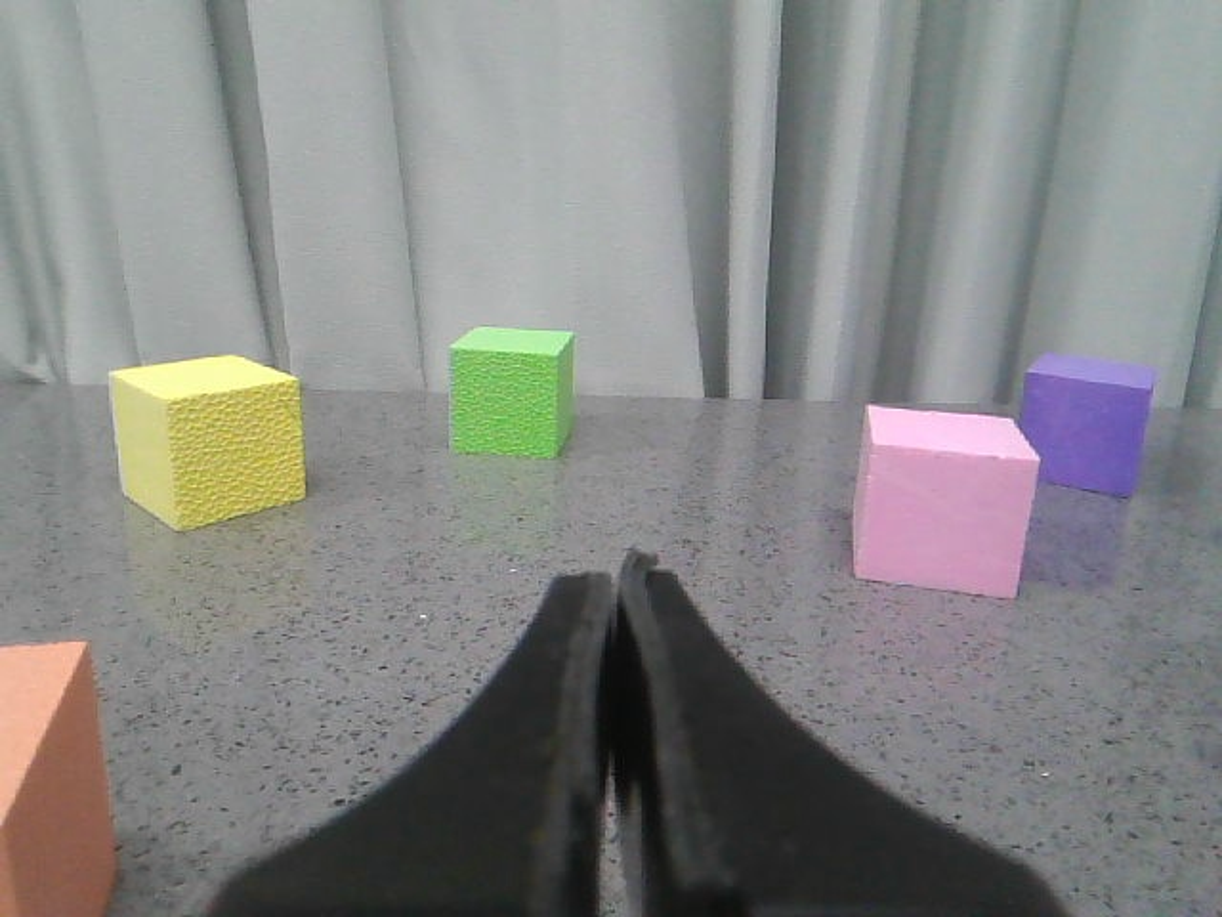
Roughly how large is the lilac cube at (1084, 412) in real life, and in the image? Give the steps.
True size ≈ 7.1 cm
Endpoints: (1073, 487), (1093, 360)
Apparent size = √((1093 - 1073)² + (487 - 360)²) = 129 px
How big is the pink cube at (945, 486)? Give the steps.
True size ≈ 7.5 cm
Endpoints: (932, 586), (955, 416)
Apparent size = √((955 - 932)² + (586 - 416)²) = 172 px
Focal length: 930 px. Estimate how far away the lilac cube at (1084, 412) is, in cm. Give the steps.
Distance from the camera = focal length × true size / apparent size = 930 × 7.1 / 129 = 51.2 cm
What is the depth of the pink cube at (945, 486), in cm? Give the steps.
Distance from the camera = focal length × true size / apparent size = 930 × 7.5 / 172 = 40.6 cm
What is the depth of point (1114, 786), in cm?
26.8
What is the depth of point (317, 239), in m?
0.609
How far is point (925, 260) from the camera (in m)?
0.680
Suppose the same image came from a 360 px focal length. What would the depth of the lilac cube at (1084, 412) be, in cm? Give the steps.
Distance from the camera = focal length × true size / apparent size = 360 × 7.1 / 129 = 19.8 cm
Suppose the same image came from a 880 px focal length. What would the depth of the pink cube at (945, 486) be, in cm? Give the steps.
Distance from the camera = focal length × true size / apparent size = 880 × 7.5 / 172 = 38.4 cm
